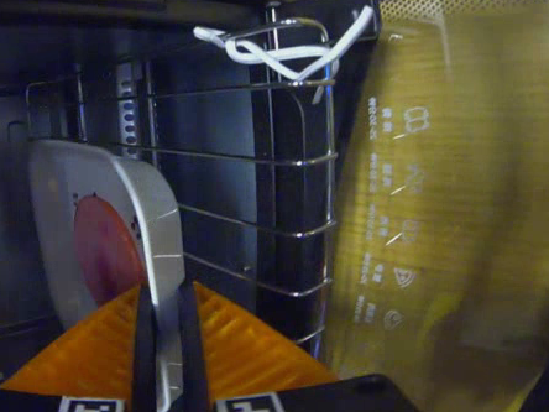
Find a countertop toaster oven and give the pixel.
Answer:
(57, 76)

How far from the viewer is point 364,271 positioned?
18.6 centimetres

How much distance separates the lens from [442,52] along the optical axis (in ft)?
0.43

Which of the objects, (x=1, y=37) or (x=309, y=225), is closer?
(x=1, y=37)

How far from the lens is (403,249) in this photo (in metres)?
0.17

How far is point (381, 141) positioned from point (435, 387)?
0.15 meters

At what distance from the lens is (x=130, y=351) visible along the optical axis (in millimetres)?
103

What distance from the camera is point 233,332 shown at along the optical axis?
118 millimetres

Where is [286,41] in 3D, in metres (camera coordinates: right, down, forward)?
(0.006, -0.062, 0.126)

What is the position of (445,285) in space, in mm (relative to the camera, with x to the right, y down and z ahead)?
(76, 42, 164)

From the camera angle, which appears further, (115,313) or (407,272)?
(407,272)

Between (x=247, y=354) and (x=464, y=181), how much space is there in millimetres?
105

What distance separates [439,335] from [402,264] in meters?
0.05

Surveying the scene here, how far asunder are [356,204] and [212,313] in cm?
8.2

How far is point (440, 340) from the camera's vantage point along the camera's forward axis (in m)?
0.17

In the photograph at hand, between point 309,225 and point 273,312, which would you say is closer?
point 309,225

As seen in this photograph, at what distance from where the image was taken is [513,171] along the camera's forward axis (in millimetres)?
133

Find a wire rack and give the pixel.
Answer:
[256, 188]

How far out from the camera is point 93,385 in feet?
0.27
